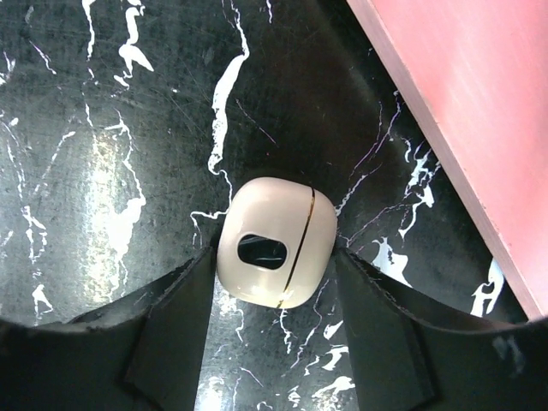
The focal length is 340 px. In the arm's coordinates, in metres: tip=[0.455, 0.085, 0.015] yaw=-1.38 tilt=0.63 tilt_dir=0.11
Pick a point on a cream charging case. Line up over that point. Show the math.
Cream charging case: at (276, 242)
Where the gripper would land: (273, 252)
Gap right in the picture ≈ 0.001 m
Gap up in the picture ≈ 0.011 m
Picture right, in the arm's axes = (cos(yaw), sin(yaw)) = (cos(-1.38), sin(-1.38)) = (0.190, -0.982)
Picture up, in the arm's axes = (-sin(yaw), cos(yaw)) = (0.982, 0.190)
Move = gap right × picture right + gap up × picture up = 0.001 × (0.190, -0.982) + 0.011 × (0.982, 0.190) = (0.011, 0.001) m
Target = tip + move = (0.455, 0.085) + (0.011, 0.001) = (0.466, 0.086) m
Length of the move = √(0.011² + 0.001²) = 0.011 m
Already lined up (within 0.02 m)? 0.011 < 0.02, so yes
